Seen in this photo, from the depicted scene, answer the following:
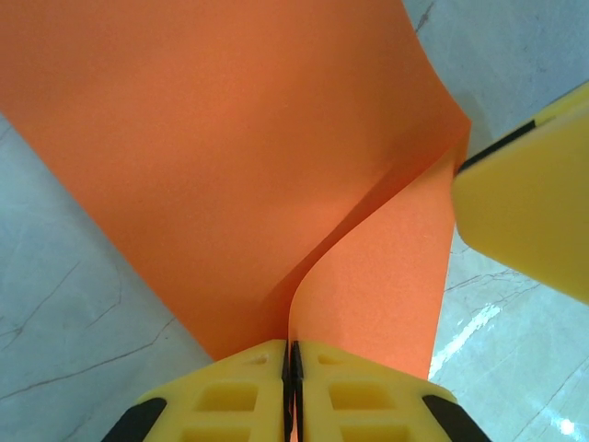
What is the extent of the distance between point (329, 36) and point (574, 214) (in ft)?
0.222

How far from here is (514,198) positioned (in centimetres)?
6.3

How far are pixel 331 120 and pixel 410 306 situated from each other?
5.8 cm

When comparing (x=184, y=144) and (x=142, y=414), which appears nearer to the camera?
(x=142, y=414)

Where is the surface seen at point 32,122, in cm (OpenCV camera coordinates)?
(-5.0, -1.9, 7.0)

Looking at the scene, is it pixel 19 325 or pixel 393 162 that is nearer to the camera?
pixel 19 325

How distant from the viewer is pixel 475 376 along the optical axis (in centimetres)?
12.1

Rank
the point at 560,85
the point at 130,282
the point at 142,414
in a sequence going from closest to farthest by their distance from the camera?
the point at 142,414
the point at 130,282
the point at 560,85

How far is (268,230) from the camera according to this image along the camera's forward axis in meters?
0.089

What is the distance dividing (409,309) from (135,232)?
0.256 feet

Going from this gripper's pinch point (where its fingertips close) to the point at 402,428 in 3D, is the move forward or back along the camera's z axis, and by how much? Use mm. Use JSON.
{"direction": "back", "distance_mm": 36}

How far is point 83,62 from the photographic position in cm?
7.2

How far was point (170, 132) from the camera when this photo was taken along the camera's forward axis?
7.9 centimetres

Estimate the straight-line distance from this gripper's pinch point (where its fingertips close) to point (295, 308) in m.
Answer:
0.013

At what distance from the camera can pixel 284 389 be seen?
71mm

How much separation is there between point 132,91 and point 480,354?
0.426 ft

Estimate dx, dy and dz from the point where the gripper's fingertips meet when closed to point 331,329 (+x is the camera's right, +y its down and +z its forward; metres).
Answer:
(0.011, -0.006, 0.005)

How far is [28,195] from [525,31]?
14.9 centimetres

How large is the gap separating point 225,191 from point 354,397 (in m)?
0.052

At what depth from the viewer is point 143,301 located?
0.081 meters

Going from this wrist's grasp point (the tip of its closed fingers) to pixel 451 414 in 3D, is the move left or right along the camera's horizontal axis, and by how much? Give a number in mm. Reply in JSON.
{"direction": "right", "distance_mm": 25}

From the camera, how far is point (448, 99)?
0.349 ft

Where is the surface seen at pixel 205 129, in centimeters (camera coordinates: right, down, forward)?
(-1.9, -2.1, 8.2)

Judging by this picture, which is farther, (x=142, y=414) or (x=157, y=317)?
(x=157, y=317)

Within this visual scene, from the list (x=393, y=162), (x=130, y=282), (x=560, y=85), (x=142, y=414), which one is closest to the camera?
(x=142, y=414)

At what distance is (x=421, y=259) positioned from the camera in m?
0.106

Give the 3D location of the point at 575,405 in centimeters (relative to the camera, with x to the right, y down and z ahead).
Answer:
(11.4, 7.3, 14.3)
